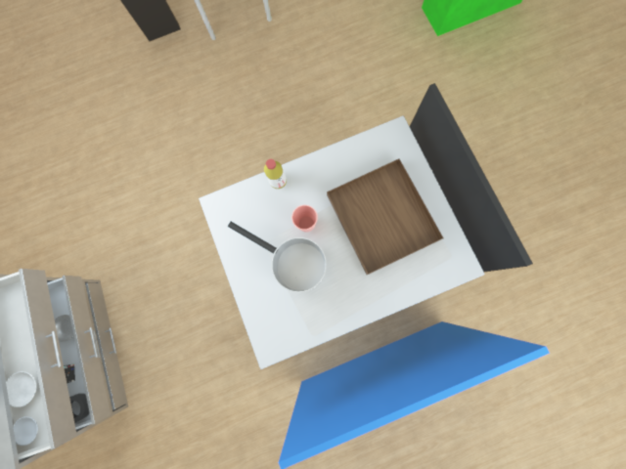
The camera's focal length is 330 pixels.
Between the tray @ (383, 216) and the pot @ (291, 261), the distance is 0.35 m.
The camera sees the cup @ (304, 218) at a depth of 1.13 m.
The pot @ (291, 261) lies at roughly 1.11 m from the camera.
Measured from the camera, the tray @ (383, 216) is 1.12 m away.
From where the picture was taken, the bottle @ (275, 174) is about 1.04 m away.
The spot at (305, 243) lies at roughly 1.12 m from the camera.
